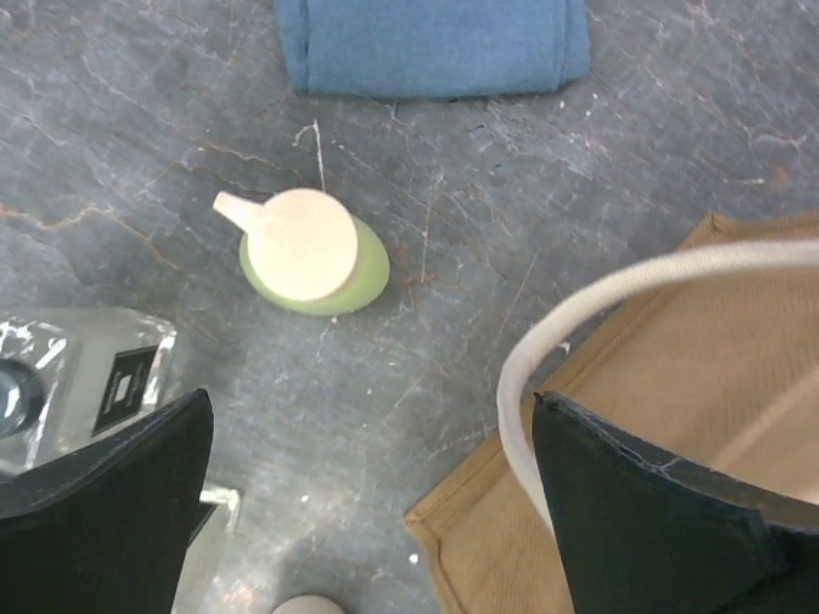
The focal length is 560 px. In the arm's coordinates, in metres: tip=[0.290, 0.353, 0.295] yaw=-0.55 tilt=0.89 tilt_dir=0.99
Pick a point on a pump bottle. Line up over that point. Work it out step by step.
Pump bottle: pixel (314, 250)
Spot straight below the gripper: (355, 367)
Gap right in the image ≈ -0.021 m
Gap up in the image ≈ 0.057 m
Image right, in the arm's axes = (cos(yaw), sin(yaw)) = (cos(-0.55), sin(-0.55)) = (0.853, -0.523)
Image up, in the arm's axes = (-sin(yaw), cos(yaw)) = (0.523, 0.853)
Move = gap right × image right + gap up × image up = -0.021 × (0.853, -0.523) + 0.057 × (0.523, 0.853) = (0.012, 0.060) m
Goal = tip + move = (0.290, 0.353) + (0.012, 0.060) = (0.302, 0.413) m
Distance to move = √(0.012² + 0.060²) = 0.061 m
Lined up to begin with (within 0.02 m)? 0.061 ≥ 0.02, so no
